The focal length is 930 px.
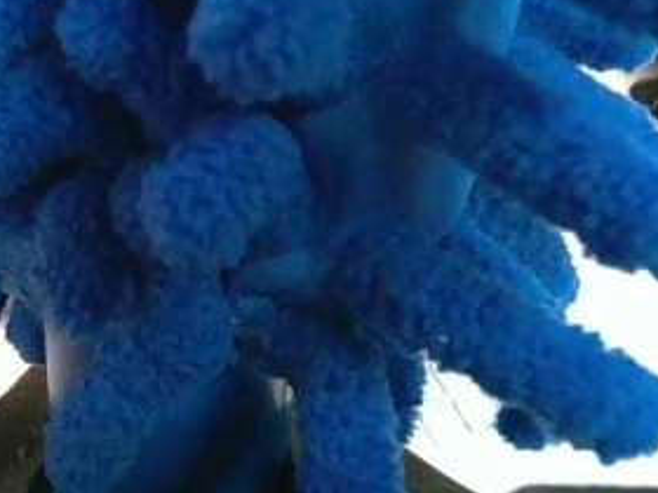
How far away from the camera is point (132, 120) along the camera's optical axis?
68 mm

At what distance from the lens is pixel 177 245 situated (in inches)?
2.45

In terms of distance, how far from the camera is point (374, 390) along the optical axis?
0.07 metres

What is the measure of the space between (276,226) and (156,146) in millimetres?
10

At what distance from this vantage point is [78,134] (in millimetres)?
67

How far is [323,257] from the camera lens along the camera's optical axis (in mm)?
71

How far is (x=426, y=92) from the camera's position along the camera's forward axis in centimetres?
6.6

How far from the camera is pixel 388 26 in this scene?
6.4 cm

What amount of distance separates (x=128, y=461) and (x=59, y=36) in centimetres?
3.6

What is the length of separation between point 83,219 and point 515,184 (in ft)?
0.10

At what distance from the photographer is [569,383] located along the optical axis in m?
0.07

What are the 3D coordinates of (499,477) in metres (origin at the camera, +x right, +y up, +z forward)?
(0.046, -0.063, 0.264)

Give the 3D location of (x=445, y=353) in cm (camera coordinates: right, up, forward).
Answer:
(0.8, -0.8, 7.0)

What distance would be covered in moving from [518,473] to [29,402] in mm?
187

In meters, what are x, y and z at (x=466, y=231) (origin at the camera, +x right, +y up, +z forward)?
(0.011, 0.001, 0.076)

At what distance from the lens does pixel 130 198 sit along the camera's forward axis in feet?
0.22

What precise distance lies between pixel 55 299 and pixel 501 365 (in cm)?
3.4

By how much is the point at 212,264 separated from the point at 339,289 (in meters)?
0.01
